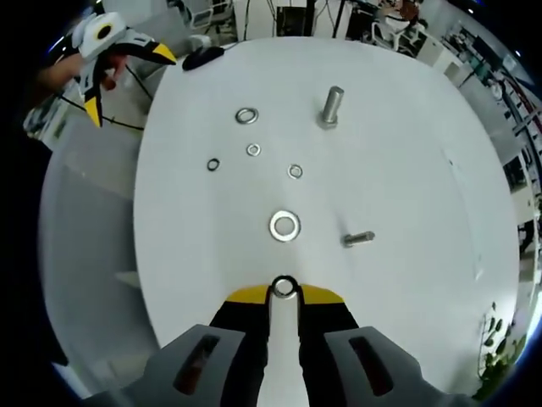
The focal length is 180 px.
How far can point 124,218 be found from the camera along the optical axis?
20.6cm

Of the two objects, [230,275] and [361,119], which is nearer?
[230,275]

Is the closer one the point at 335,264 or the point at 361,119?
the point at 335,264

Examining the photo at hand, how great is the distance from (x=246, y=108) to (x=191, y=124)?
0.092 m

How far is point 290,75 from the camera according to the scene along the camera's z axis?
273 millimetres

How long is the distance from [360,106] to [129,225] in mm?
426

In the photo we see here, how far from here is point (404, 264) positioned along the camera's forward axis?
0.609ft

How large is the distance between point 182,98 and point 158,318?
367 millimetres

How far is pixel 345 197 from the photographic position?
209 millimetres

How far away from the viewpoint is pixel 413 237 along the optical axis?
0.195m

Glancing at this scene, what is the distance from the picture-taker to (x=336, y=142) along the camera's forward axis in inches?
9.08

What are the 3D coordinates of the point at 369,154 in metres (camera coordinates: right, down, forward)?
(0.132, -0.075, 0.226)

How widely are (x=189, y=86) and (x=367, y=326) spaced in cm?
49.5

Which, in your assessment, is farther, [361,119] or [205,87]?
[205,87]

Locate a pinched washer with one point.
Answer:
(285, 279)

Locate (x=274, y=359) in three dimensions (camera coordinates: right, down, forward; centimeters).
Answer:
(-0.3, 18.0, 15.7)

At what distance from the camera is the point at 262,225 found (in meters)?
0.200

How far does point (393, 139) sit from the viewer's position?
236 millimetres
